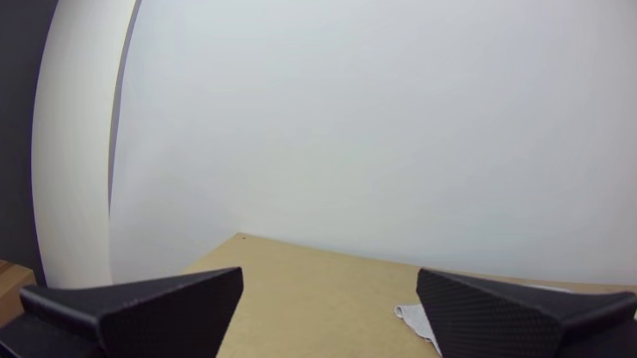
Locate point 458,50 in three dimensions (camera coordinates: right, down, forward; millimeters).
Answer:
(271, -259, 501)

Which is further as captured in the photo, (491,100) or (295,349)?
(491,100)

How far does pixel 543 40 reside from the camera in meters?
0.463

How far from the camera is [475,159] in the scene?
0.519 m

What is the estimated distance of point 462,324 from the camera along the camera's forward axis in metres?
0.071

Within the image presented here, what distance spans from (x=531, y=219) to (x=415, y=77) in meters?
0.386

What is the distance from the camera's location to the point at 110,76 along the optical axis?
62.1cm

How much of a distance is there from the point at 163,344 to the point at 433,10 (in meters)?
0.642

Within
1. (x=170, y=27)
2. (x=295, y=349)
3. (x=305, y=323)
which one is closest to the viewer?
(x=295, y=349)

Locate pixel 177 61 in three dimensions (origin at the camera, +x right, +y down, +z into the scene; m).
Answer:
(-0.320, -0.271, 0.586)

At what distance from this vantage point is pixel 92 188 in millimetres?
663

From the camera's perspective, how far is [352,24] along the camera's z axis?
526mm

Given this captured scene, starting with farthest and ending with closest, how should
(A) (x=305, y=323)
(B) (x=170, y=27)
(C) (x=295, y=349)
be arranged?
(B) (x=170, y=27), (A) (x=305, y=323), (C) (x=295, y=349)

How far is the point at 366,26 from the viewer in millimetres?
522

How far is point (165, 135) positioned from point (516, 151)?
751mm

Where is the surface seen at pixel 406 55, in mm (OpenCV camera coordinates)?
(165, -239, 518)

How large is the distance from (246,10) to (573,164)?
0.794 m

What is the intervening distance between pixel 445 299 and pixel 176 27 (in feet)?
2.429

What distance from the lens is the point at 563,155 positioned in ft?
1.595

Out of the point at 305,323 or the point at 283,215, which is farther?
the point at 283,215

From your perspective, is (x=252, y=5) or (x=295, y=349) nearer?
(x=295, y=349)

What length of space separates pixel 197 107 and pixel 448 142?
1.681ft

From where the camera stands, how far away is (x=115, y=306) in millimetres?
44
